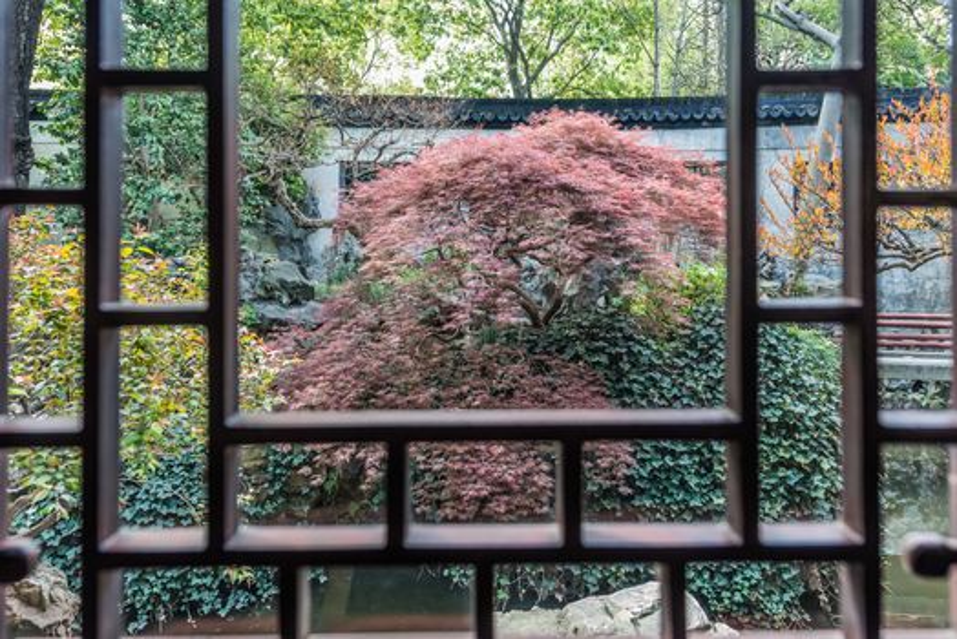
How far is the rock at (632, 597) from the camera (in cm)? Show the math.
Opposite edges: (605, 607), (660, 591)
Real size ≈ 26.3 cm
Size in pixels = √((660 − 605)² + (607 − 591)²) = 57 px
Focal length ≈ 670 px
Depth = focal length × real size / size in pixels = 670 × 26.3 / 57 = 309.1 cm
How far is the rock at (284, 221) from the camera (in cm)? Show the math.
Opposite edges: (269, 207), (304, 239)
Real size ≈ 38.4 cm
Size in pixels = √((304 − 269)² + (239 − 207)²) = 47 px
Depth = focal length × real size / size in pixels = 670 × 38.4 / 47 = 547.4 cm
